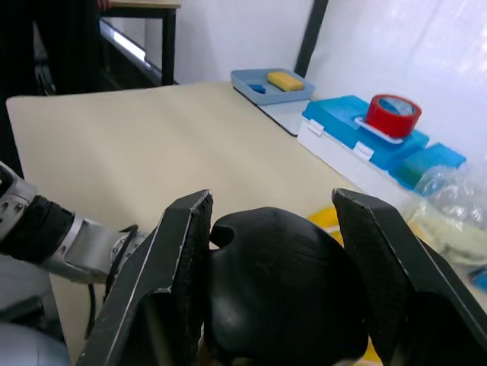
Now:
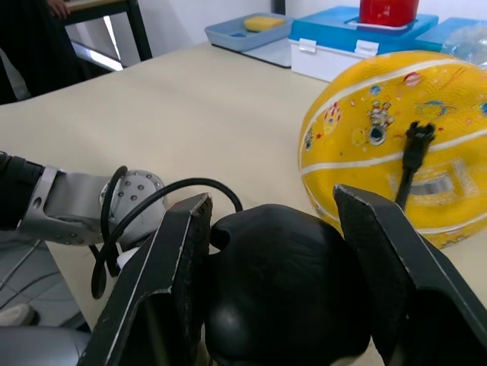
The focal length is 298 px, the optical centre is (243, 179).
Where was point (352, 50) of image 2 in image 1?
[351, 148]
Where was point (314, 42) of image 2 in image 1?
[322, 127]
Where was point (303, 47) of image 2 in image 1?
[311, 127]
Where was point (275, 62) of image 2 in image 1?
[285, 126]
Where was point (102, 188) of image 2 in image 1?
[114, 243]
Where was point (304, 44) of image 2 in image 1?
[313, 125]
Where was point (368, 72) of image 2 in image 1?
hidden
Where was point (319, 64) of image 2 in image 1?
[321, 146]
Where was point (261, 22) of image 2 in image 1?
[282, 79]
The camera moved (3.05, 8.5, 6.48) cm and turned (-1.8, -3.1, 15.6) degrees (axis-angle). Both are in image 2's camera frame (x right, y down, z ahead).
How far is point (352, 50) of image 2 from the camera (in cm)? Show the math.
Same point in image 1: (351, 148)
Lens distortion: small
Corrected for the turn = (351, 148) rotated by (1.8, 3.1, -15.6) degrees = (356, 107)
Disparity in y = 107 - 50 = 57 px
Pixels from centre = 107 - 179 = -72 px
Depth = (focal length * move down - pixels from centre * move ahead) / disparity = (298 * 8.5 - (-72) * 6.48) / 57 = (2533 - (-466.56)) / 57 = 2999.56 / 57 = 52.6 cm
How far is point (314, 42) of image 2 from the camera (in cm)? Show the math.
Same point in image 1: (322, 127)
Lens distortion: small
Corrected for the turn = (322, 127) rotated by (1.8, 3.1, -15.6) degrees = (321, 95)
Disparity in y = 95 - 42 = 53 px
Pixels from centre = 95 - 179 = -84 px
Depth = (focal length * move down - pixels from centre * move ahead) / disparity = (298 * 8.5 - (-84) * 6.48) / 53 = (2533 - (-544.32)) / 53 = 3077.32 / 53 = 58.1 cm
